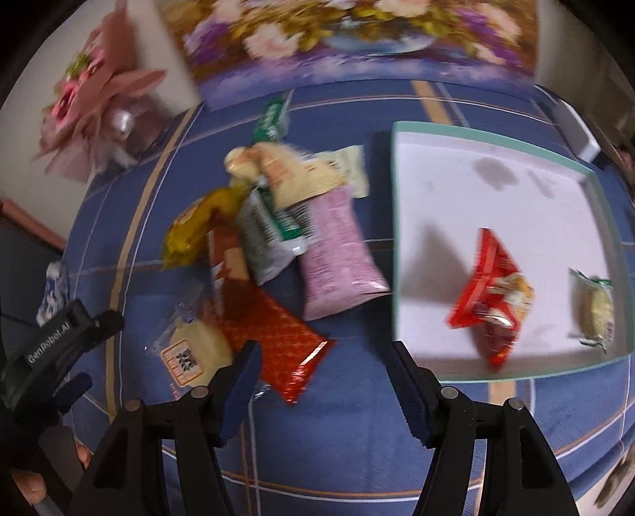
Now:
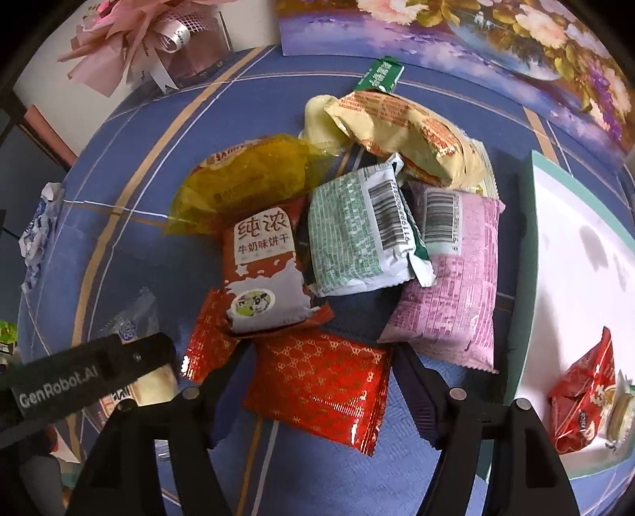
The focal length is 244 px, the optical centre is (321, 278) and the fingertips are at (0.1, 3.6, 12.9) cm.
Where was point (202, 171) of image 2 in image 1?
[175, 227]
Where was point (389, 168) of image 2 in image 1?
[255, 197]
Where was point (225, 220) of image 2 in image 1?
[198, 252]
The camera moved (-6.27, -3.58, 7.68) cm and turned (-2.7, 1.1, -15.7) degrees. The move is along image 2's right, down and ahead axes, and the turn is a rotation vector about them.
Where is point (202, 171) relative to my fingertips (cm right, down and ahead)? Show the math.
In image 1: (175, 227)
Lens distortion: too large to triangulate
Depth ≈ 13.1 cm
Right of the camera ≈ -7.6 cm
Down from the camera ≈ -6.8 cm
From the fingertips = (right, down, depth) - fingertips = (-7.6, -6.8, 13.1) - (0.1, 3.6, 12.9) = (-7.7, -10.4, 0.2) cm
Between the fingers? no
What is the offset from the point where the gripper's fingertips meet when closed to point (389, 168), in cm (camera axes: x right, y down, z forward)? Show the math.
In image 1: (255, 197)
Lens distortion: too large to triangulate
Depth ≈ 11.6 cm
Right of the camera ≈ 3.6 cm
Down from the camera ≈ -5.8 cm
From the fingertips = (right, down, depth) - fingertips = (3.6, -5.8, 11.6) - (0.1, 3.6, 12.9) = (3.5, -9.4, -1.3) cm
Between the fingers? no
